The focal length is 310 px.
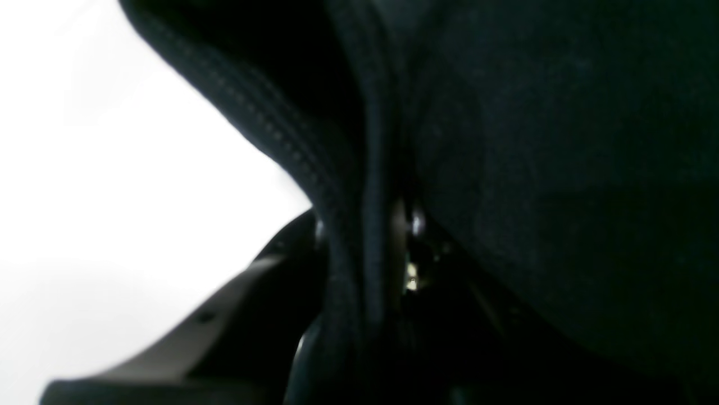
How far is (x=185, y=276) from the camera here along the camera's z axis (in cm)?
13.7

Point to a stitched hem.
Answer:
[269, 130]
